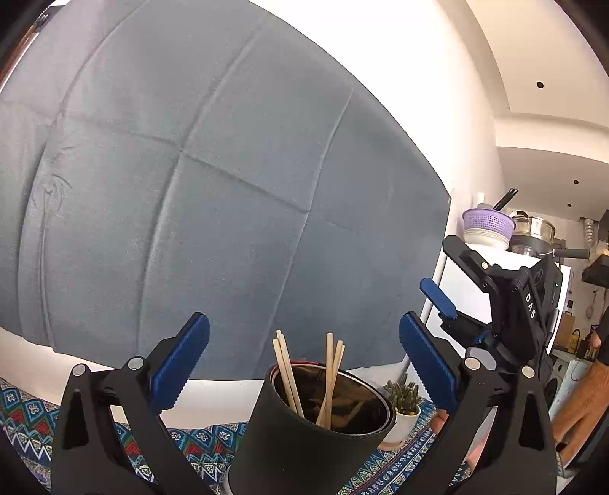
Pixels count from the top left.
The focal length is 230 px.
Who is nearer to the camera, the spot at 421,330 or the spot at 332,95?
The spot at 421,330

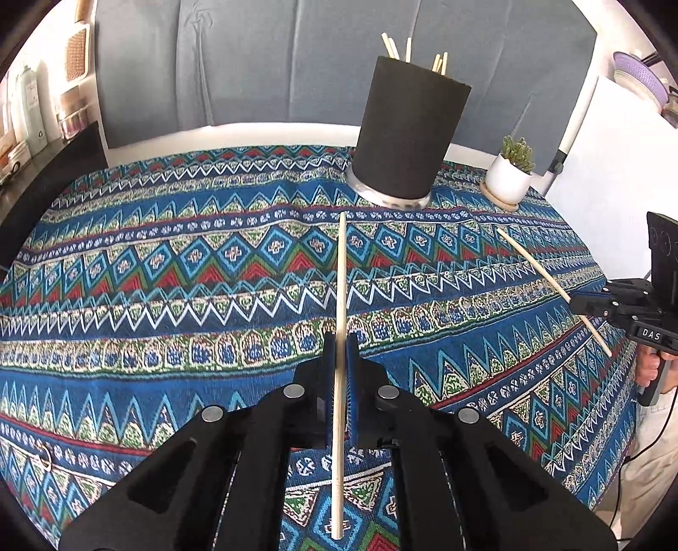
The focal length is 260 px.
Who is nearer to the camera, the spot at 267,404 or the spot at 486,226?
The spot at 267,404

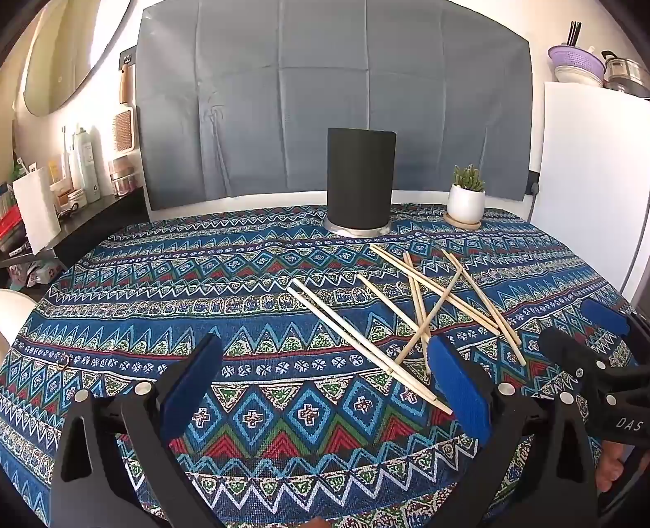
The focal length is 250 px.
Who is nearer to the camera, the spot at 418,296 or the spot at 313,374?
The spot at 313,374

